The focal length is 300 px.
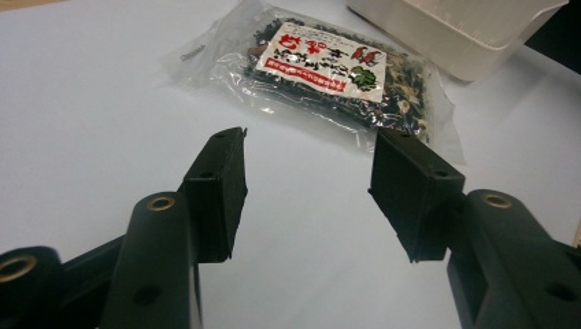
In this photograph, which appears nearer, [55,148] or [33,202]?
[33,202]

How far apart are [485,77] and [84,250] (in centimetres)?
46.9

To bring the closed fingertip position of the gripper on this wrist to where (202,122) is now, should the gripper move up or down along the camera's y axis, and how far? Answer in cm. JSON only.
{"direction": "up", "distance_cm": 3.1}

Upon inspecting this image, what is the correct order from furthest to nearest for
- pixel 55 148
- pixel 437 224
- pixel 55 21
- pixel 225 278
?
1. pixel 55 21
2. pixel 55 148
3. pixel 225 278
4. pixel 437 224

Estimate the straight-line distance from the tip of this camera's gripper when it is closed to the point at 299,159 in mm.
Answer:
137

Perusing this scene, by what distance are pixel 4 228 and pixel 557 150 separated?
48.7 cm

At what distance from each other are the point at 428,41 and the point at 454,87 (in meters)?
0.064

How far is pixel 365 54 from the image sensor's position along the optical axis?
316 millimetres

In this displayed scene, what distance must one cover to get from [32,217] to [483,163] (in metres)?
0.361

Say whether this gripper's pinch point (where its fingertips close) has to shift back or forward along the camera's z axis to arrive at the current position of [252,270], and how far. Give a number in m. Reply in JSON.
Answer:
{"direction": "forward", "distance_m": 0.076}

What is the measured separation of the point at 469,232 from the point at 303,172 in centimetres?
17.2

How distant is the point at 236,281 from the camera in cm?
17.8

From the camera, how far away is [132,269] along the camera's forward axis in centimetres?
5.6

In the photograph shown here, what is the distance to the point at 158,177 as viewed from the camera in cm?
21.0

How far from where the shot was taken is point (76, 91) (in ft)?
0.799

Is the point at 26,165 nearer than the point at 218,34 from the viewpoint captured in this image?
Yes

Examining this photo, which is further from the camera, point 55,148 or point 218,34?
point 218,34

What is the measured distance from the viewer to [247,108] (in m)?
0.266

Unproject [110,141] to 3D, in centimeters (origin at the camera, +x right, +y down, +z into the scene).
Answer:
(-13.4, -1.7, 22.1)

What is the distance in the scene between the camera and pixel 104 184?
0.654ft

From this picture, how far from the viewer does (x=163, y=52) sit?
0.295 metres

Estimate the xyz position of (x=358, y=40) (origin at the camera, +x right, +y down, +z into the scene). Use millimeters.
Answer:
(77, -142, 339)

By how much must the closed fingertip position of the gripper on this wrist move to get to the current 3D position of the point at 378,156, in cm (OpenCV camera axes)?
(2.6, 0.2, -0.3)

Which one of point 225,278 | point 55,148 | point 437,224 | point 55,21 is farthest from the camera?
point 55,21

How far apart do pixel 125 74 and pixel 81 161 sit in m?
0.098

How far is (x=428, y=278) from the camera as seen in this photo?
204mm

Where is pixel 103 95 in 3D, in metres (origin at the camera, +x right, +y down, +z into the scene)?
(-0.156, -0.058, 0.247)
